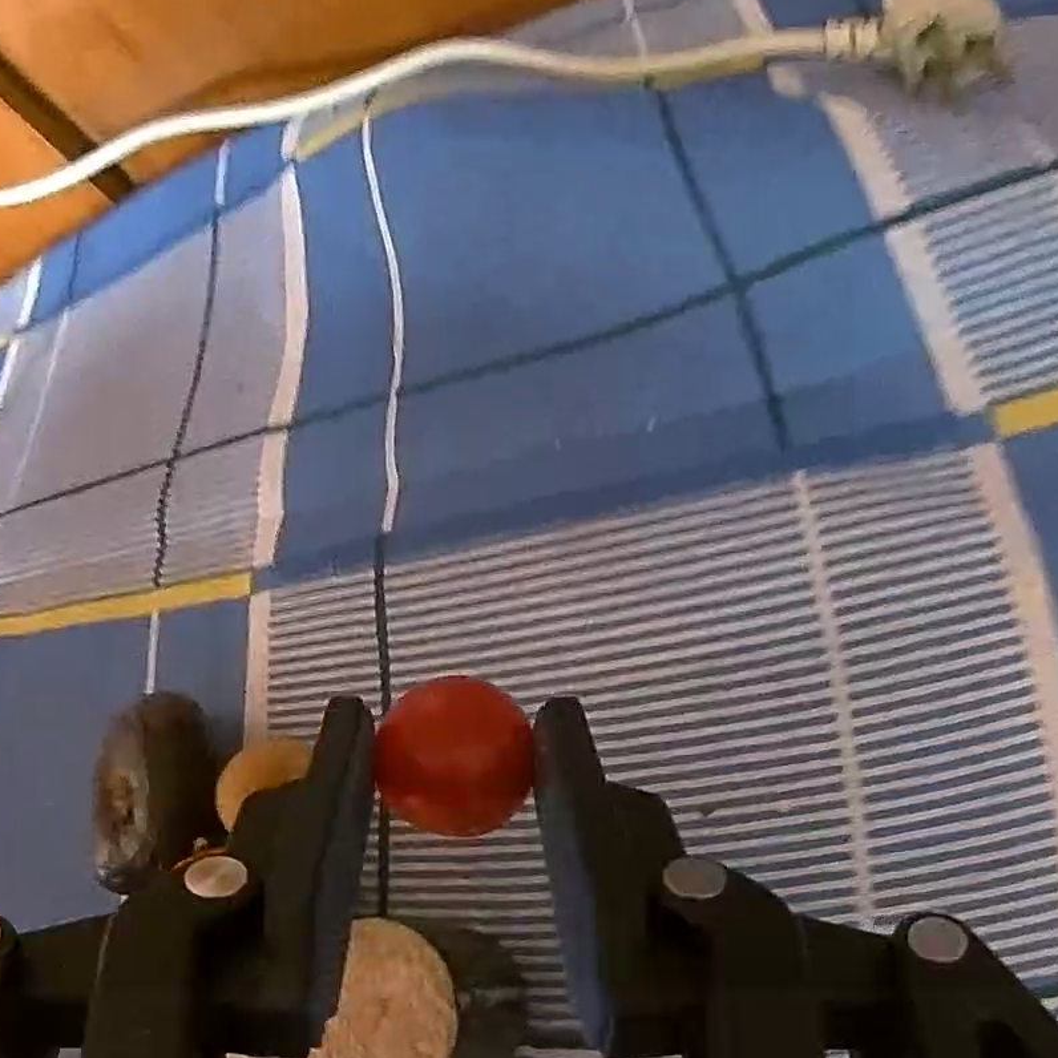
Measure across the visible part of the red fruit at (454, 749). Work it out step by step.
Actual span ≈ 2.3 cm
Edge pixels: (454, 675), (454, 835)
Span in the image = 835 - 675 = 160 px
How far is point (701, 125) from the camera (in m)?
0.172
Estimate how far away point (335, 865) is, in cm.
8.3
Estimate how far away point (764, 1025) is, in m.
0.054
